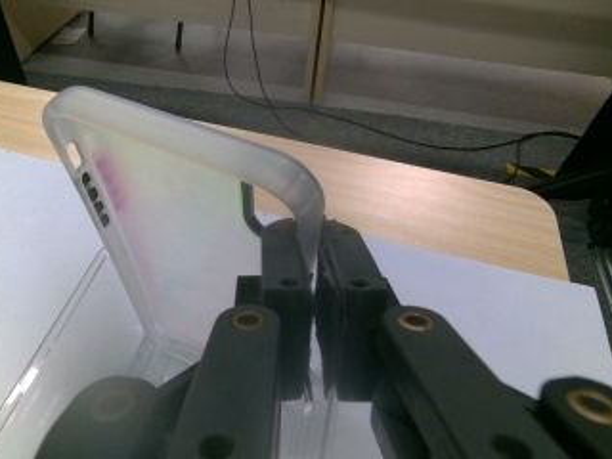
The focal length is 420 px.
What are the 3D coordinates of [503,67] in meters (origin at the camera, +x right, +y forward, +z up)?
(0.812, 1.789, 0.669)

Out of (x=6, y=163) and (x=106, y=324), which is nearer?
(x=106, y=324)

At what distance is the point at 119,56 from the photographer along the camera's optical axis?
1.655 meters

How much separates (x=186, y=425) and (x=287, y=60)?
71.05 inches

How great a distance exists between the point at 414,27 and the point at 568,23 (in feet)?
1.314

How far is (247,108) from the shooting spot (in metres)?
1.508

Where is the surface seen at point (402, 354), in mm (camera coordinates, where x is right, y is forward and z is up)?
(14, 64, -19)

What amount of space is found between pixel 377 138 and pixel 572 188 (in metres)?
0.589

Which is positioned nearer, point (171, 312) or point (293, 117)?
point (171, 312)

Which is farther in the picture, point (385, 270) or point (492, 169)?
point (492, 169)

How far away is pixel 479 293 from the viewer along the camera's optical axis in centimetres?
25.0

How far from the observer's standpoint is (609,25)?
1183 millimetres

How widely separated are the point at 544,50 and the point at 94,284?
1413 mm

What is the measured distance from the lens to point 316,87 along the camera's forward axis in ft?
4.820

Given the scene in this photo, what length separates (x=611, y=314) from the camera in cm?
109.8

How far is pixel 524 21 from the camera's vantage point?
119.8 centimetres

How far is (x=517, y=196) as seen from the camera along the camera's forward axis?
0.338 metres

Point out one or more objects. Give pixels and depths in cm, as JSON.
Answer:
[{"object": "tray", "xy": [44, 381], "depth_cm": 19.0}, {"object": "phone case", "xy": [180, 220], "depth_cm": 12.1}]
